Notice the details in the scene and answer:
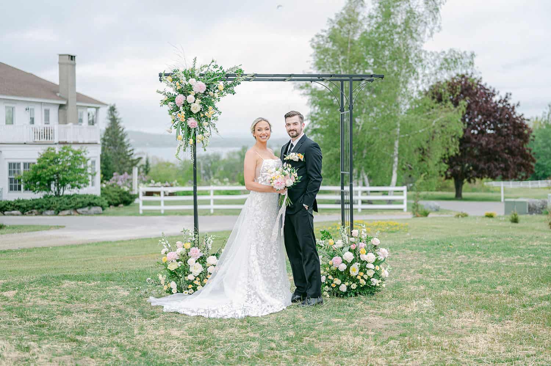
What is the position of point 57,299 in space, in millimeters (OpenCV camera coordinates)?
(-2746, 1471, 6605)

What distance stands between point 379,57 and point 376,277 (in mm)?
18748

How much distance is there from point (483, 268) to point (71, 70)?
1004 inches

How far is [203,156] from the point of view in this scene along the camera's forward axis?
2152 inches

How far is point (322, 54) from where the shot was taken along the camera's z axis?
24.3 metres

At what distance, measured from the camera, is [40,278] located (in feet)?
25.8

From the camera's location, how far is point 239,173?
125 feet

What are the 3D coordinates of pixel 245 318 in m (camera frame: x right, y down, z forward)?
(-0.33, 1.47, 5.64)

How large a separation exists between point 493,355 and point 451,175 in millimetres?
29211

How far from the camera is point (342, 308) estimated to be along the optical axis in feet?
20.1

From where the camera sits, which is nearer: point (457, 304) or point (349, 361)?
point (349, 361)

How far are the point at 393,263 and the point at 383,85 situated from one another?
1569 centimetres

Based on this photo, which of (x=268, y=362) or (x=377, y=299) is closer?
(x=268, y=362)

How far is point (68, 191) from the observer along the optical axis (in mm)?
24625

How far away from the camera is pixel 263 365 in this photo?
423cm

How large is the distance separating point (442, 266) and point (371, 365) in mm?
5354

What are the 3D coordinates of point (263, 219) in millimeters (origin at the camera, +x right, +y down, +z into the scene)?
(-145, 443, 6340)

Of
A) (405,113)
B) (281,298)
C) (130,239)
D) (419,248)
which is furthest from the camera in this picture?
(405,113)

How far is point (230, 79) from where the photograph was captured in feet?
22.6

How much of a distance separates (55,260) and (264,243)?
236 inches

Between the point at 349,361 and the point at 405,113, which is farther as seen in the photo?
the point at 405,113

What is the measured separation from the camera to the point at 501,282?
301 inches

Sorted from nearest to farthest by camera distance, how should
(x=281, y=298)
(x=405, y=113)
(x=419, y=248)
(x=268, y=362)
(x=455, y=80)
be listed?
(x=268, y=362) → (x=281, y=298) → (x=419, y=248) → (x=405, y=113) → (x=455, y=80)
